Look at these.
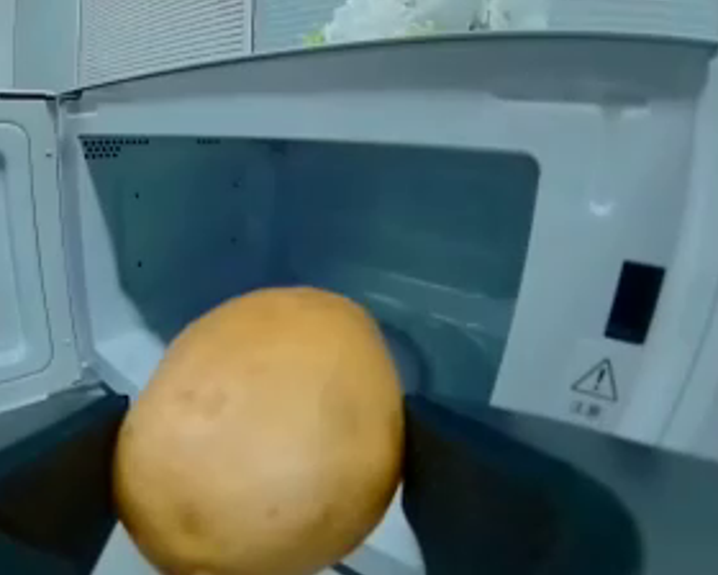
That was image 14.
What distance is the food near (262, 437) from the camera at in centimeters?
6.8cm
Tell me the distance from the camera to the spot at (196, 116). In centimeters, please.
15.2cm
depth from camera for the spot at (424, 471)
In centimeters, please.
8.5cm
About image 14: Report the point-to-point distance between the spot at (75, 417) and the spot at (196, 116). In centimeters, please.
13.8cm
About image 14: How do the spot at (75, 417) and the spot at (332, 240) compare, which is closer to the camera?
The spot at (75, 417)
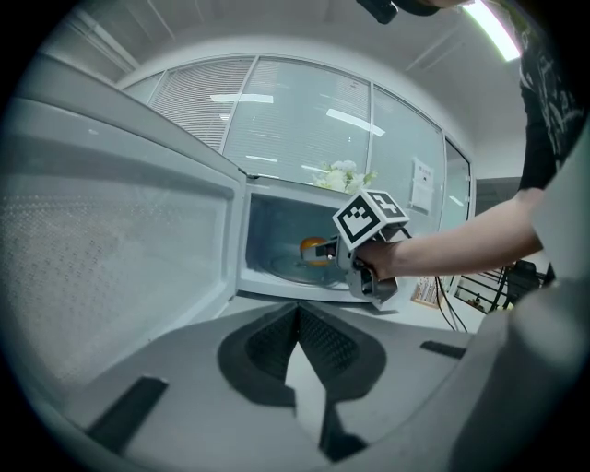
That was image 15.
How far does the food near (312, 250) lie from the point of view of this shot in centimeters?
26.4cm
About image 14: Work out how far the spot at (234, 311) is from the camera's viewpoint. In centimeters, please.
9.2cm
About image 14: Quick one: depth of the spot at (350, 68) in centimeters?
11.5cm
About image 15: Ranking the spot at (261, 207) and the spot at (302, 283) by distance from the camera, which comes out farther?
The spot at (261, 207)
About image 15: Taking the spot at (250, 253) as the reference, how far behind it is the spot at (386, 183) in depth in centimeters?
56.9cm
